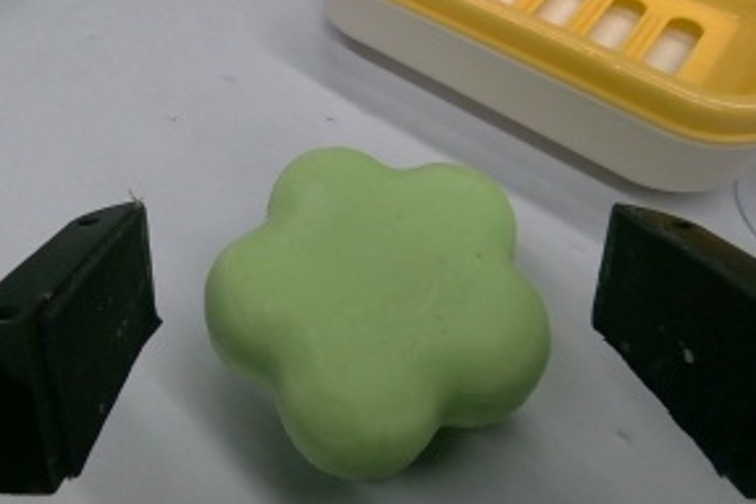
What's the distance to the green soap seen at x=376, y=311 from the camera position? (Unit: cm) Around 10 cm.
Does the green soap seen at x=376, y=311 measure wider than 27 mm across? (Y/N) Y.
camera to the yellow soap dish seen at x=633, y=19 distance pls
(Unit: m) Around 0.18 m.
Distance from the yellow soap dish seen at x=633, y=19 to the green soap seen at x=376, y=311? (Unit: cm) Around 14 cm.
